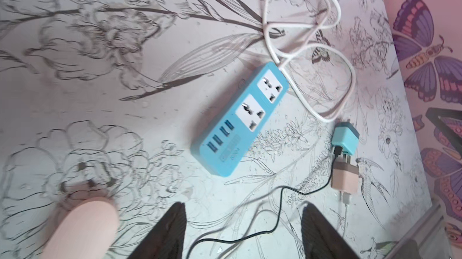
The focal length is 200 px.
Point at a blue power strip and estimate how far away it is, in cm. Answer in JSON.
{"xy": [222, 144], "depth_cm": 22.1}
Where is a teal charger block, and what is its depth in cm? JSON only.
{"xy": [345, 134], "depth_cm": 35.4}
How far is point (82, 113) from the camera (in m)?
0.187
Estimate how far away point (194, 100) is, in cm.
24.4
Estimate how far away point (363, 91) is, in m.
0.459
